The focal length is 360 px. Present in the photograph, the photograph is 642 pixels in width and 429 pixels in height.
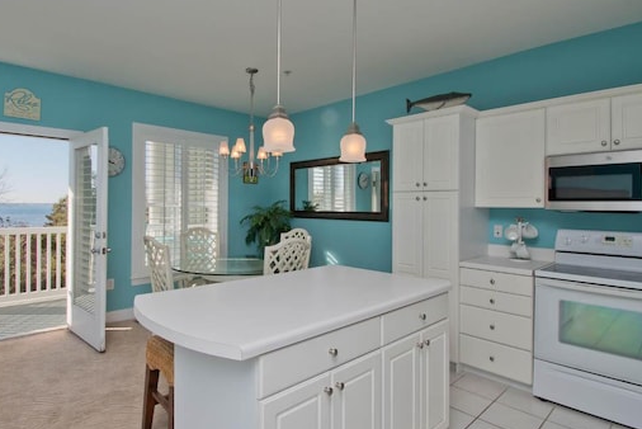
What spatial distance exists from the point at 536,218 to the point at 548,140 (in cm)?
67

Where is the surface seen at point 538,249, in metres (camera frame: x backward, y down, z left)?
(-3.12, 0.28, -1.74)

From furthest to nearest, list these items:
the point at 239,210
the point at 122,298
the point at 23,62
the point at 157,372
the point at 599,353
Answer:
1. the point at 239,210
2. the point at 122,298
3. the point at 23,62
4. the point at 599,353
5. the point at 157,372

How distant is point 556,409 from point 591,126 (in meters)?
1.90

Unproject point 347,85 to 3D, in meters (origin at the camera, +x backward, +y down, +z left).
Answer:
(-3.94, -1.40, -0.26)

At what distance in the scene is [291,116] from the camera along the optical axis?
5.12m

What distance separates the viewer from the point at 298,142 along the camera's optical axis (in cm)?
502

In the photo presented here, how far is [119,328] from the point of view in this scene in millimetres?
3691

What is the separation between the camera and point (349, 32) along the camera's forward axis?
2.69m

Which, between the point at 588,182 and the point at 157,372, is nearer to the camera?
the point at 157,372

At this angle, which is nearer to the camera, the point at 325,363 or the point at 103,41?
the point at 325,363

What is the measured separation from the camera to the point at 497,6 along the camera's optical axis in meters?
2.43

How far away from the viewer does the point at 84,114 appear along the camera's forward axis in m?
3.56

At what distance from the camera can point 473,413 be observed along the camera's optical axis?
2458 mm

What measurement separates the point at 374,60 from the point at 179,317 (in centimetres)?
280

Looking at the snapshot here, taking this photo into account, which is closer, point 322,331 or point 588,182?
point 322,331

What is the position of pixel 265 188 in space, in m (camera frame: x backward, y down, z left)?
(-5.35, -0.39, 0.84)

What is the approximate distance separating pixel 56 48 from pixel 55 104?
784 mm

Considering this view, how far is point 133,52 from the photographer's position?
2.92 m

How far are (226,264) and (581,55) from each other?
3.39m

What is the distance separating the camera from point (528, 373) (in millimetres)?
2706

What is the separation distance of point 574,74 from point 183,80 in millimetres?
3438

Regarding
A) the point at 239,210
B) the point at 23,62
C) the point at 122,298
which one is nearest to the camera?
the point at 23,62
